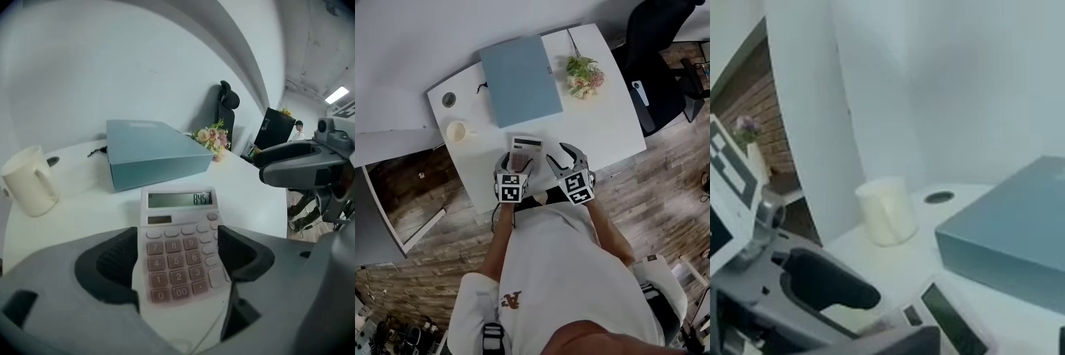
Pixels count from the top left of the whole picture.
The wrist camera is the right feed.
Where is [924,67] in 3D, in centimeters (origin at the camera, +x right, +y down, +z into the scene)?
(8.2, -29.1, 66.5)

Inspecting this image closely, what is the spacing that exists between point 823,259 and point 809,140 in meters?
0.621

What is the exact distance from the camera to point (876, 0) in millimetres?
628

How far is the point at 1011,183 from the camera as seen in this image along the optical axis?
37.0cm

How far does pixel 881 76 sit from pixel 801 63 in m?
0.230

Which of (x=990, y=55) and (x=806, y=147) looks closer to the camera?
(x=990, y=55)

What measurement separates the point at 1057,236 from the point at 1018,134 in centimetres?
36.9

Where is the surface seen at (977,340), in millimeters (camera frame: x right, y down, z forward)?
(60, 126, 167)

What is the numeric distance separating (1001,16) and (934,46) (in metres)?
0.190

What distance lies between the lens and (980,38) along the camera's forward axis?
52.6cm

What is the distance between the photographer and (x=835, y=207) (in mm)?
831

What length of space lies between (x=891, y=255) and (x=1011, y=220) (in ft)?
0.676

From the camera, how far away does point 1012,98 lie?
0.512 metres

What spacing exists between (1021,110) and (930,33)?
1.013 feet

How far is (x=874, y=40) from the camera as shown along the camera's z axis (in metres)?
0.643

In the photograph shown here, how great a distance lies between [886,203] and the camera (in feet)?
1.320

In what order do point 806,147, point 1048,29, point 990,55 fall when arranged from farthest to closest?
point 806,147 > point 990,55 > point 1048,29

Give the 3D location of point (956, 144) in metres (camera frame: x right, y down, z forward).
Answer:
(0.176, -0.090, 0.661)

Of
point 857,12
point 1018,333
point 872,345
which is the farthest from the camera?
point 857,12

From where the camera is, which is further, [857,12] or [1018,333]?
[857,12]

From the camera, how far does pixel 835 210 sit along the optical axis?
837mm

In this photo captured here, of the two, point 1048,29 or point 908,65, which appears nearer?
point 1048,29

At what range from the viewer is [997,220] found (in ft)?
0.914
